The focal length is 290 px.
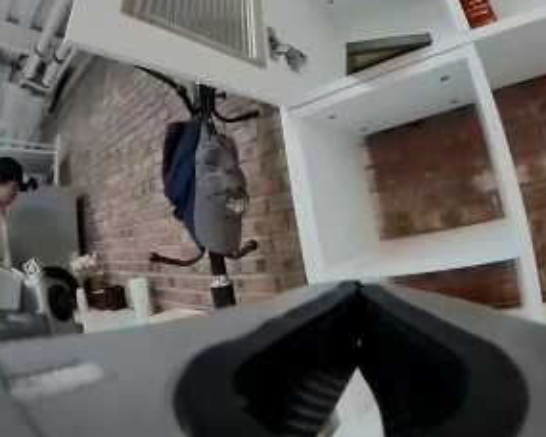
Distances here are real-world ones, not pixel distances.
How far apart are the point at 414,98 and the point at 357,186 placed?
0.211 m

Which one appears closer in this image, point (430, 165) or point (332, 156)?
point (332, 156)

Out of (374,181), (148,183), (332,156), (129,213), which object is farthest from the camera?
(129,213)

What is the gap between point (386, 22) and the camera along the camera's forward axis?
0.519 metres

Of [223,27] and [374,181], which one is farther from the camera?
[374,181]

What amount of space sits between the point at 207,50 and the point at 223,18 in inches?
2.65

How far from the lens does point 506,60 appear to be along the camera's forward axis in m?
0.285

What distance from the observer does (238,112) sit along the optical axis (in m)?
0.931

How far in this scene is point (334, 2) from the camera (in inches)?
21.57

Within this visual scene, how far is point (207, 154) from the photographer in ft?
2.087

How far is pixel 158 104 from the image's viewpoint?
1.309m

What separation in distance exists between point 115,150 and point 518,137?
1.866 m

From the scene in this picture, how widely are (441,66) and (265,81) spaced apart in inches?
9.62

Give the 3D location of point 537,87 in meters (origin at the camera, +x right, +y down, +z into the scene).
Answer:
(0.526, -0.242, 0.384)

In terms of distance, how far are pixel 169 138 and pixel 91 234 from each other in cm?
169.6

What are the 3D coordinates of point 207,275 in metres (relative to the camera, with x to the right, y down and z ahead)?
(-0.240, 0.209, 1.121)

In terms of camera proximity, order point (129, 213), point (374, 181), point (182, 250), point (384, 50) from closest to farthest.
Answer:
point (384, 50), point (374, 181), point (182, 250), point (129, 213)

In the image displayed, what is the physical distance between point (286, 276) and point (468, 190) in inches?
21.77

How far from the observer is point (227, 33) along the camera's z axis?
1.117ft

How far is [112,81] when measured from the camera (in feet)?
5.652

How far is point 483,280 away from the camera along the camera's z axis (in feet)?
1.710

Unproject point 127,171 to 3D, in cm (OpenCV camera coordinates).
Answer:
(-77.7, -21.7, 153.1)
